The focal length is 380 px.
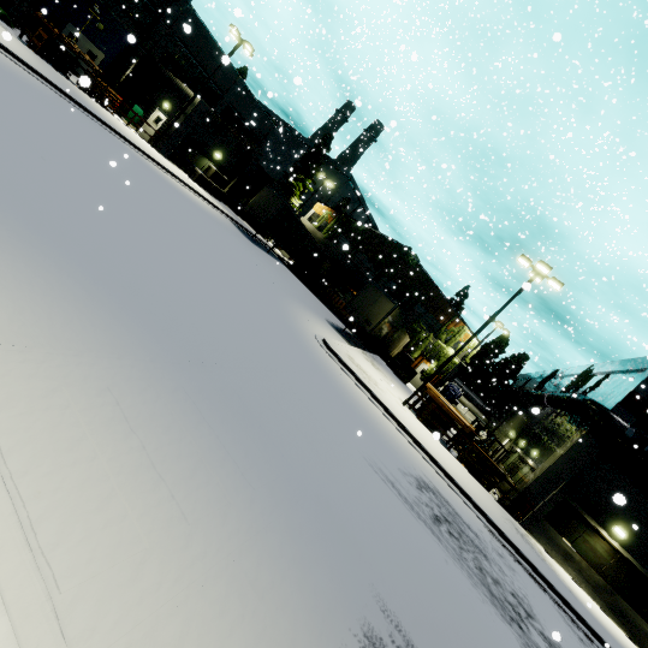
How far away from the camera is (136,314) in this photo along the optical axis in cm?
654

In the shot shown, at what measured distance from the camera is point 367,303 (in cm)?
2637

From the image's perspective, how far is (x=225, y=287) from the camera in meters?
12.7

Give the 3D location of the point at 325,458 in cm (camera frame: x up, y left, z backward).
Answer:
(-273, -1, -805)

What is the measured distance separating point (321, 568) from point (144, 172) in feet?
61.9

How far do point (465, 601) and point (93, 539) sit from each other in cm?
767

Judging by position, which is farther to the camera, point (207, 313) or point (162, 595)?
point (207, 313)

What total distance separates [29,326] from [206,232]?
14.6 m

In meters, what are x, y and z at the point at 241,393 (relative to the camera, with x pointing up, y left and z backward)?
(-1.30, 1.59, -7.32)

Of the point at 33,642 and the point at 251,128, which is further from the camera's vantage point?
the point at 251,128

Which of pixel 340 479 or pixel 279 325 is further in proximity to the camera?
pixel 279 325

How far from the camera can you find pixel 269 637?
12.3 ft

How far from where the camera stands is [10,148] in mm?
7829

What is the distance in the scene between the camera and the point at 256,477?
560 centimetres

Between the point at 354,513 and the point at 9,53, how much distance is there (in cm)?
2136

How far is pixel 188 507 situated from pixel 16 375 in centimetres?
218

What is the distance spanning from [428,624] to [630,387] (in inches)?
760

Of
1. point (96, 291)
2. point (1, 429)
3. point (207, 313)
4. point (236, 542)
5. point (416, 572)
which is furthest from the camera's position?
point (207, 313)

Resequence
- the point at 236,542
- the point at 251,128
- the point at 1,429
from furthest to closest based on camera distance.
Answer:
the point at 251,128
the point at 236,542
the point at 1,429

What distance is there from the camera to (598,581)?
19.1 metres

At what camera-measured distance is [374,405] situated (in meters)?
16.4

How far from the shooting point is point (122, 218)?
32.8 feet

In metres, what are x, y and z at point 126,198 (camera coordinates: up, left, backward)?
(4.01, 6.32, -11.86)
